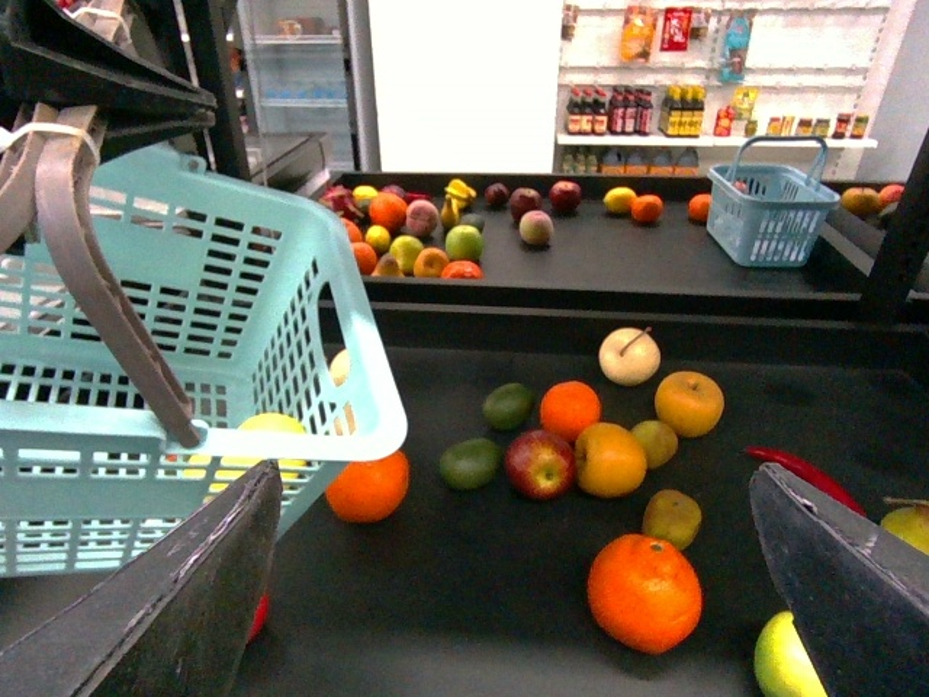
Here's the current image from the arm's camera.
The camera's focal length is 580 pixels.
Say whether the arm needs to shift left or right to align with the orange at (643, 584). Going by the photo, right.
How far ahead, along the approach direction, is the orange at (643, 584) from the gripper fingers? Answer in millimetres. About 239mm.
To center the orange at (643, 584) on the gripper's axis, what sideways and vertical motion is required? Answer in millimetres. Go 138mm to the right and 329mm down.
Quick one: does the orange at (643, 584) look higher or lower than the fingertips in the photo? In the photo, the orange at (643, 584) appears lower than the fingertips.
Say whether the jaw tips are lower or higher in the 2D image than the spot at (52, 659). In the 2D image, the jaw tips appear higher than the spot at (52, 659).
